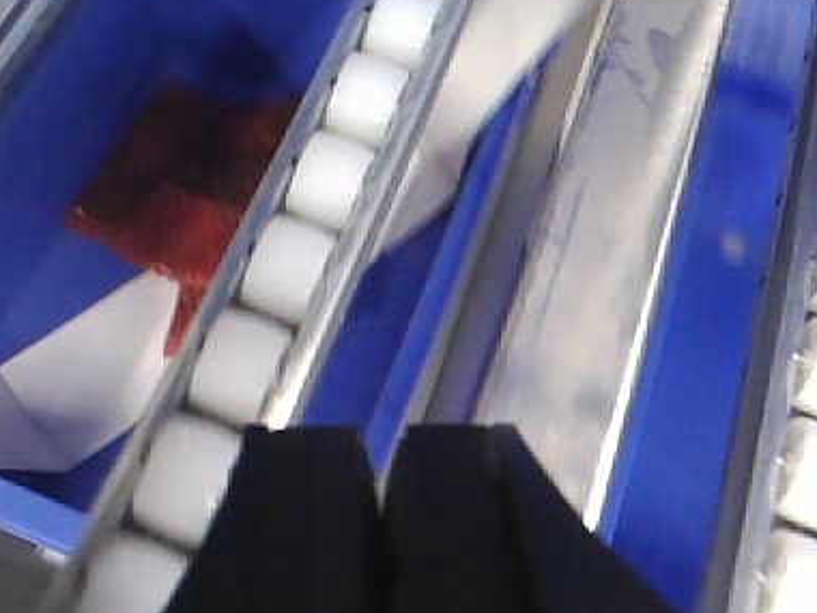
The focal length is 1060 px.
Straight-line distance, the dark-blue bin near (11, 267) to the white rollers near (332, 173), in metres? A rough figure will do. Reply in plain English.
The estimated distance from the white rollers near (332, 173) to the dark-blue bin near (11, 267) is 0.56 metres.
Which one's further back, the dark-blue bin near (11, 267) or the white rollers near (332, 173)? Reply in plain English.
Of the dark-blue bin near (11, 267) and the white rollers near (332, 173), the one sitting further away is the dark-blue bin.
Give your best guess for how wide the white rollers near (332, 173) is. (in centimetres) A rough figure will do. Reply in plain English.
The breadth of the white rollers near (332, 173) is about 2 centimetres.
